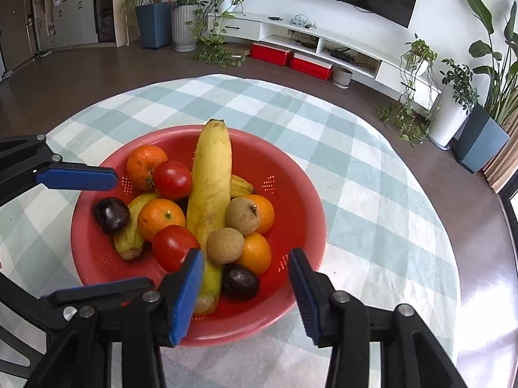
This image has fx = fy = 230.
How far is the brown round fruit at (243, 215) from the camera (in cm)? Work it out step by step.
Real size ≈ 2.7 cm
Endpoints: (227, 206), (260, 224)
Apparent size = √((260 − 227)² + (224 − 206)²) = 38 px
Distance = focal length × real size / apparent size = 230 × 2.7 / 38 = 16.3 cm
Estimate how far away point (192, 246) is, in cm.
14.6
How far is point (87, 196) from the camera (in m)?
0.150
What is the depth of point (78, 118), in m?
0.303
